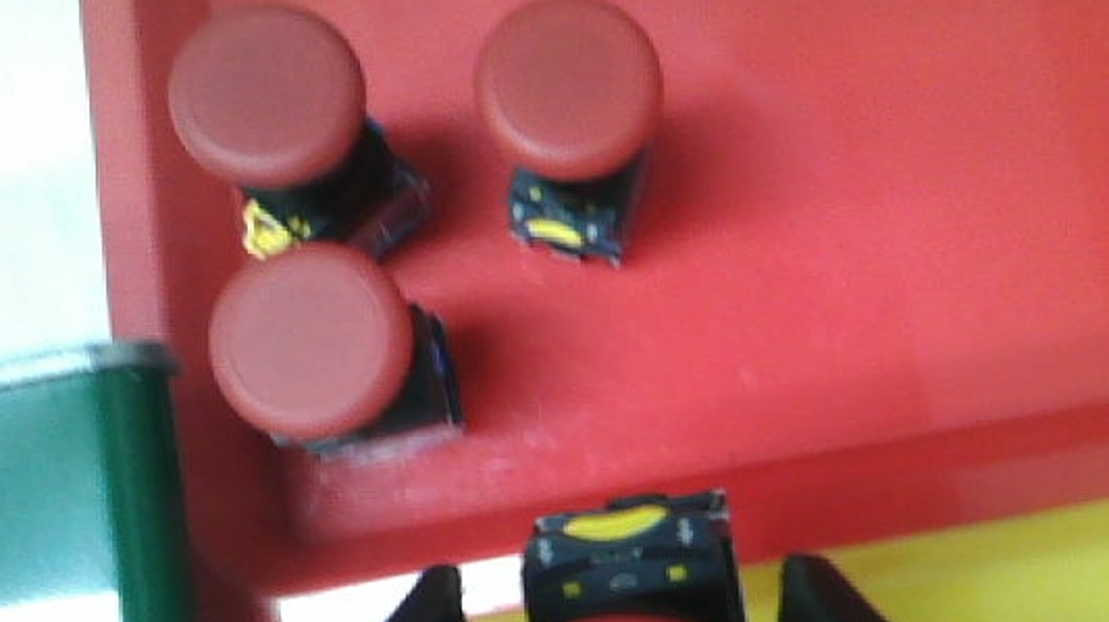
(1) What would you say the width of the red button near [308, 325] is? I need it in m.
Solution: 0.038 m.
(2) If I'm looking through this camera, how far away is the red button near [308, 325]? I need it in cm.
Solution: 19.8 cm.
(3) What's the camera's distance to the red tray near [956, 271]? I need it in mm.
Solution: 281 mm.
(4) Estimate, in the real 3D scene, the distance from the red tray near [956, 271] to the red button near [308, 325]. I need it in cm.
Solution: 17.4 cm.
